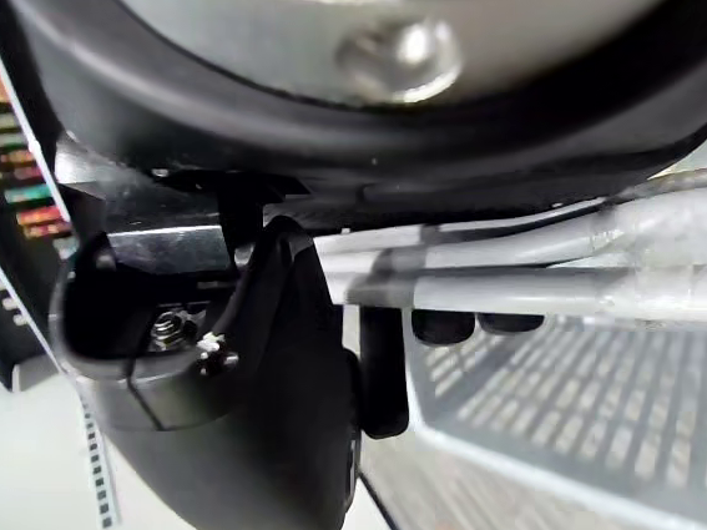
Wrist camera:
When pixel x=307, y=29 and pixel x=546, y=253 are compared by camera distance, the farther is pixel x=546, y=253.
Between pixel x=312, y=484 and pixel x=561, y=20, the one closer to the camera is pixel x=561, y=20.
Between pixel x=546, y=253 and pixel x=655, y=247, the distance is 2.0 cm.
